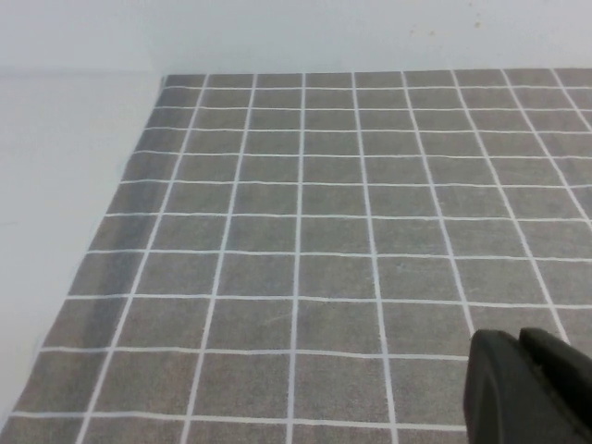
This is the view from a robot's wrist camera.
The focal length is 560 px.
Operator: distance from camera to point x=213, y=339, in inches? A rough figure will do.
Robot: 13in
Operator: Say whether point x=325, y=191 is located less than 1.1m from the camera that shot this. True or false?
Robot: true
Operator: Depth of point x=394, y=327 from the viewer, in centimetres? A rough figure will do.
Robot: 33cm
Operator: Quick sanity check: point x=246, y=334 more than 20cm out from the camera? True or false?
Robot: true
